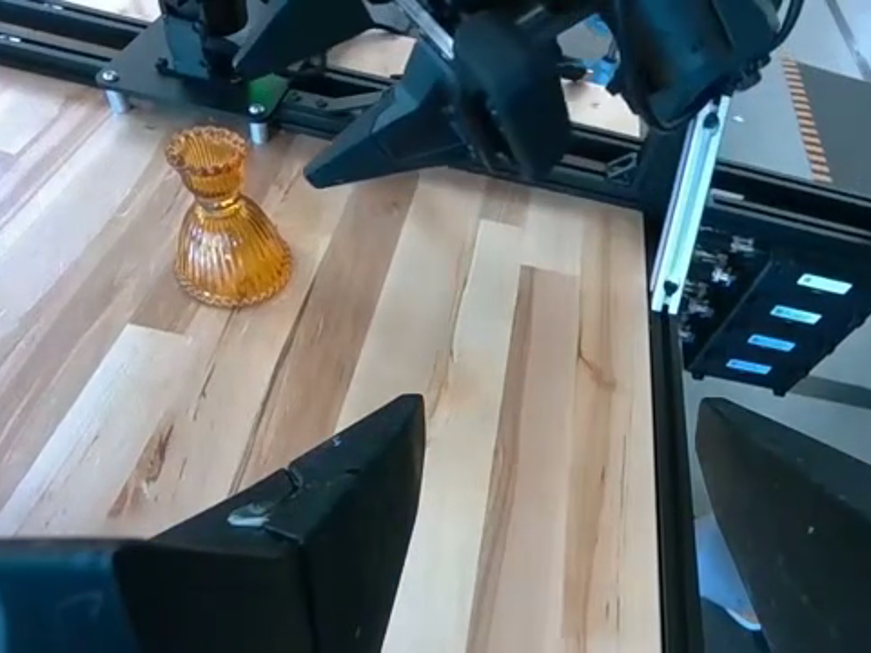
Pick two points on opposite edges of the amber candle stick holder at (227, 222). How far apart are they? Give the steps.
True span ≈ 10.3 cm
Opposite edges: (223, 128), (237, 307)
Apparent span = sqrt((237 - 223)^2 + (307 - 128)^2) = 180 px
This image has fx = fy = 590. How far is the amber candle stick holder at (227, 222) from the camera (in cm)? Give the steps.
Depth = focal length * true span / apparent span = 590 * 10.3 / 180 = 33.8 cm
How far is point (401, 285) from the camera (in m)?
0.39
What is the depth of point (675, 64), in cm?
27.2
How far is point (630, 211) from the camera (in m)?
0.49
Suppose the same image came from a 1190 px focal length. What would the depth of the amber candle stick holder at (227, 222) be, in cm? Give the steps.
Depth = focal length * true span / apparent span = 1190 * 10.3 / 180 = 68.1 cm
